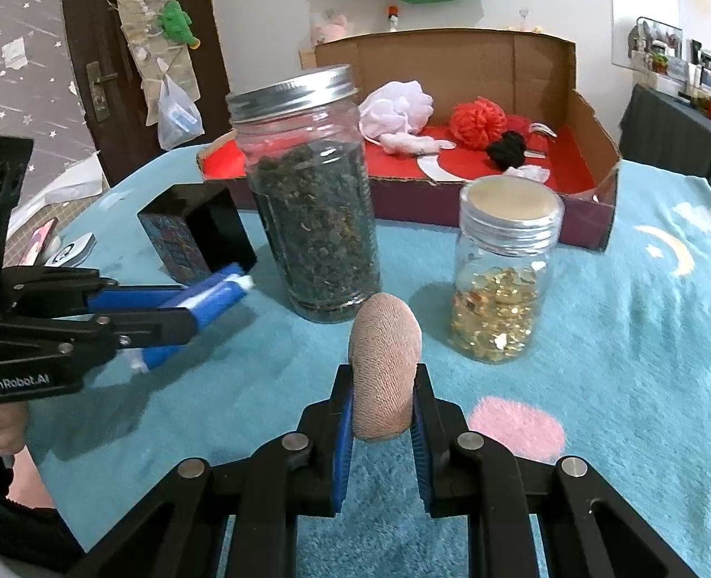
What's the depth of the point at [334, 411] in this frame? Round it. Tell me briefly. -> The range from the camera to the point at [334, 411] is 9 cm.
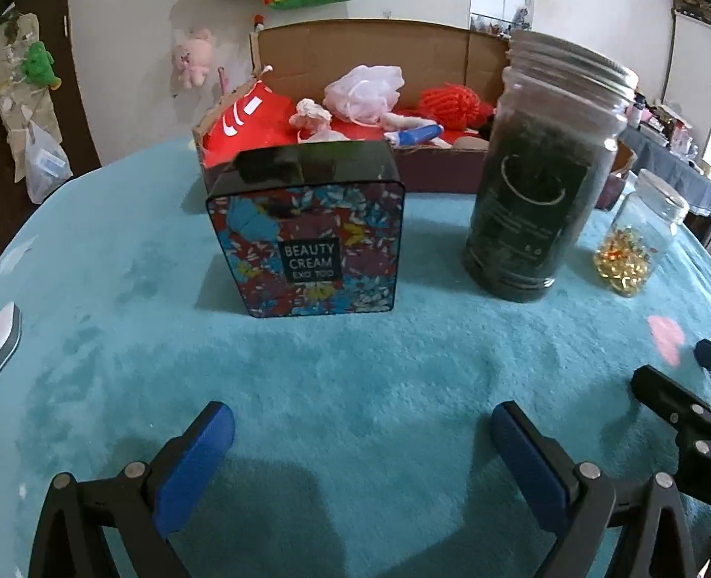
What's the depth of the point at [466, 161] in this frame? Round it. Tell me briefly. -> The range from the camera to the point at [466, 161] is 19 cm.
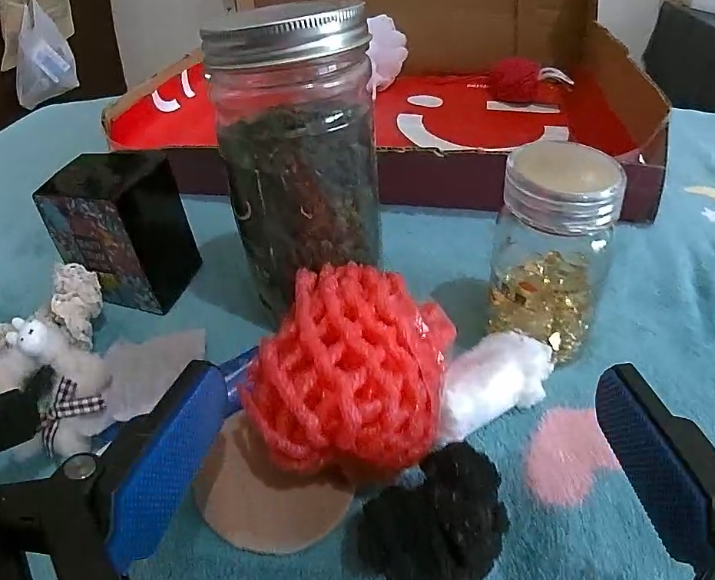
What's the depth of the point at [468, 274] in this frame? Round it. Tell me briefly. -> The range from the camera to the point at [468, 274] is 22 cm.
